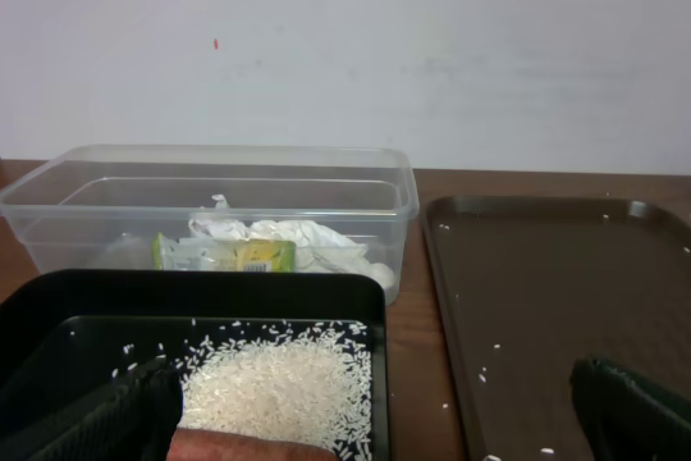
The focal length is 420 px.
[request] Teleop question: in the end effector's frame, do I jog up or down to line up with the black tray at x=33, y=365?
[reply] down
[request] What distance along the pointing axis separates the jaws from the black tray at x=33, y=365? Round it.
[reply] approx. 15 centimeters
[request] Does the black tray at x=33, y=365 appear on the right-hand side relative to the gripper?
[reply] no
